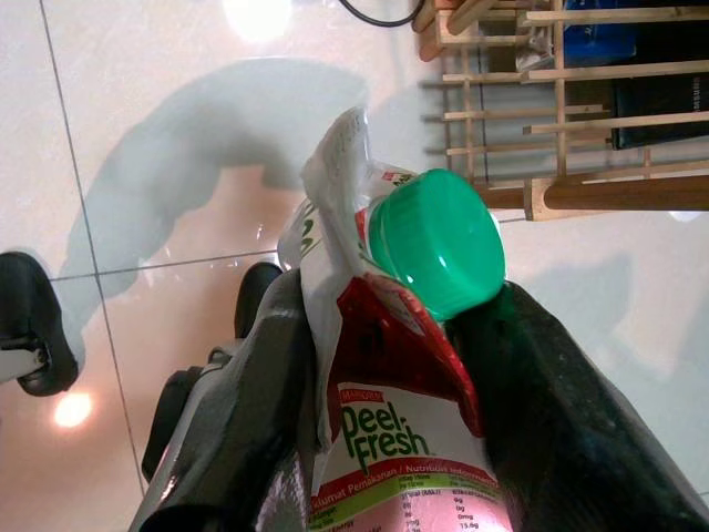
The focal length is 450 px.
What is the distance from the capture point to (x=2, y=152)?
558mm

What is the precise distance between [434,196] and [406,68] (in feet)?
1.977

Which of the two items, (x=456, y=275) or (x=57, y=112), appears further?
(x=57, y=112)

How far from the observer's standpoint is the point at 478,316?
0.253 feet

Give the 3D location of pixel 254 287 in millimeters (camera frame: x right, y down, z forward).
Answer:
(-137, 36, 616)

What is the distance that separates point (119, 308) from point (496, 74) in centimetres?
60.9

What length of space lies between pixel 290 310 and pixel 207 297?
0.590 meters

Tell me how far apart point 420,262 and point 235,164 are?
0.578m

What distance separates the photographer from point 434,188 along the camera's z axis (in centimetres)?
7.7

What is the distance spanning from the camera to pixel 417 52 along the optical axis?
24.17 inches

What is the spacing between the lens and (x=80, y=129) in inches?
22.52

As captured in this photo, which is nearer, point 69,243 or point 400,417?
point 400,417

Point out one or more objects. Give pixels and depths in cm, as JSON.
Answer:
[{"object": "tiled floor", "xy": [155, 134], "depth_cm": 58.7}]

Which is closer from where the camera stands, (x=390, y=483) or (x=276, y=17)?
(x=390, y=483)

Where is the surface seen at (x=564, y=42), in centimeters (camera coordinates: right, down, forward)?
(22.7, -23.5, 47.4)

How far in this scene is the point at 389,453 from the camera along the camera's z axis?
3.51 inches

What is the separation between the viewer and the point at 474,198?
0.267 ft

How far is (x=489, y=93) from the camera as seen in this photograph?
0.638 m
